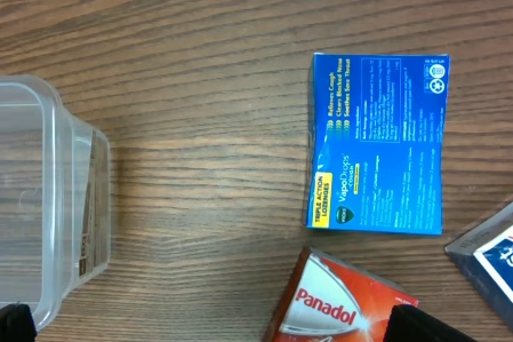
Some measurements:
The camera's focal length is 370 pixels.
In standard image coordinates, is the x value of the blue box at [379, 93] less than half the image width? Answer: no
With x increasing rightward, is the step dx from the blue box at [379, 93] to the image centre positive? Answer: no
